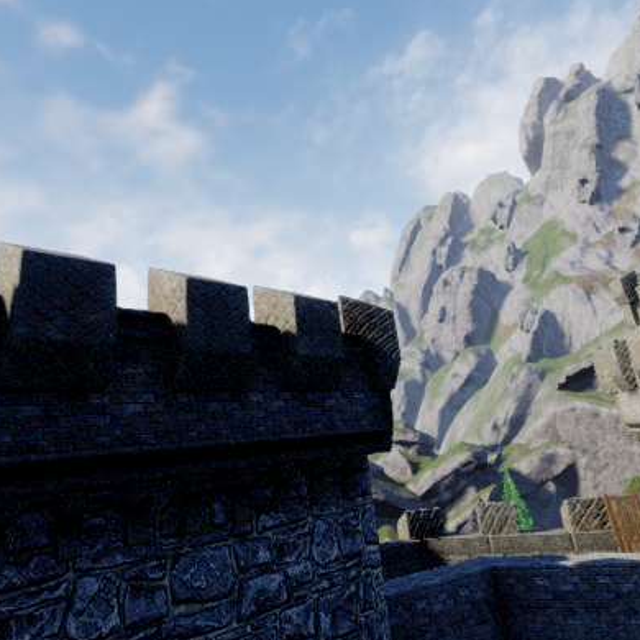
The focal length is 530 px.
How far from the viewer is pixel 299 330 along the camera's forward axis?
33.5 feet

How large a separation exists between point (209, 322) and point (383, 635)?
299 inches

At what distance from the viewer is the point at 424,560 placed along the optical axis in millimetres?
20478

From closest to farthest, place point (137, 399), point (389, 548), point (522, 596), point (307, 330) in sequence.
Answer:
point (137, 399) → point (307, 330) → point (522, 596) → point (389, 548)

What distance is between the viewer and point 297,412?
34.3 feet

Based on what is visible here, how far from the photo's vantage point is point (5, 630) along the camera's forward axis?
6658 millimetres

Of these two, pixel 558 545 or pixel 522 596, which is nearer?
pixel 522 596

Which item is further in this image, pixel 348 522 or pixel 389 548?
pixel 389 548

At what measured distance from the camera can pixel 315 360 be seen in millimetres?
10432

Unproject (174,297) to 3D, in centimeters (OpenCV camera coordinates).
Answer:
(-246, -39, 861)

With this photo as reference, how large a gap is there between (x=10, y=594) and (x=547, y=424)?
86358 millimetres

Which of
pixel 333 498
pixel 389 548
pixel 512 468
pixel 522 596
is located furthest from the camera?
pixel 512 468

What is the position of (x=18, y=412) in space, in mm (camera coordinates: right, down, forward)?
(-3936, 1184, 6715)

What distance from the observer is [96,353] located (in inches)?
282

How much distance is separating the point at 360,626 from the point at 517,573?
7.13m

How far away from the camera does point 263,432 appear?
9.70 m

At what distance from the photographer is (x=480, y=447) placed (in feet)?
254

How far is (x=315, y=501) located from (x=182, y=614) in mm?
3227

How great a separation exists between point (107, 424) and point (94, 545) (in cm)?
168

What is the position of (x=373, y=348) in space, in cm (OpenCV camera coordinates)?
(116, 60, 1247)

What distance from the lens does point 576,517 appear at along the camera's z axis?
20147 mm

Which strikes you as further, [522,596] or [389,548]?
[389,548]

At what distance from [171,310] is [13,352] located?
2.69m
